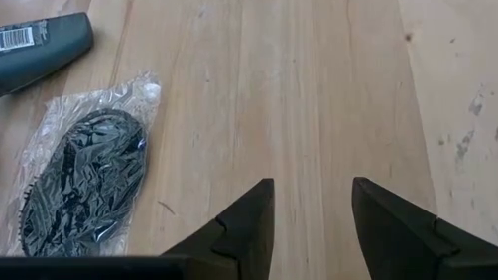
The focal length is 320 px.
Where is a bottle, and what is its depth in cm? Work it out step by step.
Pixel: (22, 50)
Edges: (19, 23), (31, 84)
Apparent size = √((31 - 19)² + (84 - 23)²) = 62 px
Real size ≈ 4.2 cm
Distance = focal length × real size / apparent size = 320 × 4.2 / 62 = 21.7 cm
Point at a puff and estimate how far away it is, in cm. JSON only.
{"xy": [82, 183], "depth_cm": 19.2}
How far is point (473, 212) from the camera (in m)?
0.127
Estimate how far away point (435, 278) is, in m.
0.059
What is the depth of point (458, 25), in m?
0.159
